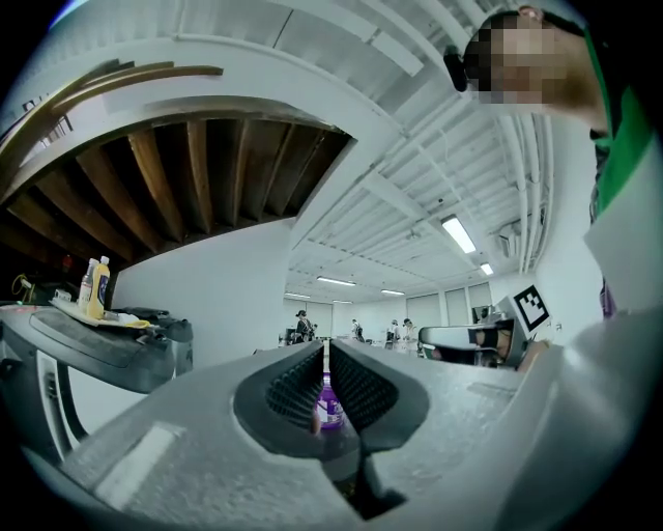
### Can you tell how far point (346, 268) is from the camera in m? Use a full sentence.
Along the camera's viewing axis, point (346, 268) is 3.99 m out.

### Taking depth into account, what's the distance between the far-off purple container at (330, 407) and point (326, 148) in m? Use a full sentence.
The distance separating the far-off purple container at (330, 407) and point (326, 148) is roughly 1.67 m.

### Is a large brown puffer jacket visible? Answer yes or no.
No.

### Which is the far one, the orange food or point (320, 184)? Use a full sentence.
I can't find the orange food in this picture.

